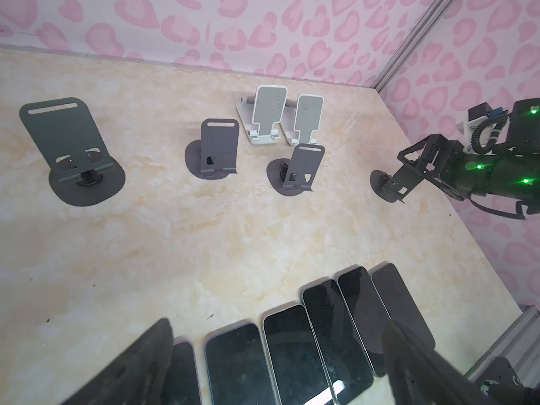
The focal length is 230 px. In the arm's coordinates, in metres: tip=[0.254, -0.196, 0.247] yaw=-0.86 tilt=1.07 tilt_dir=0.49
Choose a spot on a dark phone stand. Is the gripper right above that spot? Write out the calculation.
Dark phone stand: at (66, 131)
Going straight down, the gripper lands at: (206, 349)
Gap right in the picture ≈ -0.193 m
Gap up in the picture ≈ 0.196 m
Picture right, in the arm's axes = (cos(yaw), sin(yaw)) = (cos(-0.86), sin(-0.86)) = (0.652, -0.758)
Picture up, in the arm's axes = (-sin(yaw), cos(yaw)) = (0.758, 0.652)
Move = gap right × picture right + gap up × picture up = -0.193 × (0.652, -0.758) + 0.196 × (0.758, 0.652) = (0.023, 0.274) m
New position = tip + move = (0.254, -0.196) + (0.023, 0.274) = (0.277, 0.078) m
Length of the move = √(0.023² + 0.274²) = 0.275 m
Lined up (within 0.02 m)? 0.275 ≥ 0.02, so no
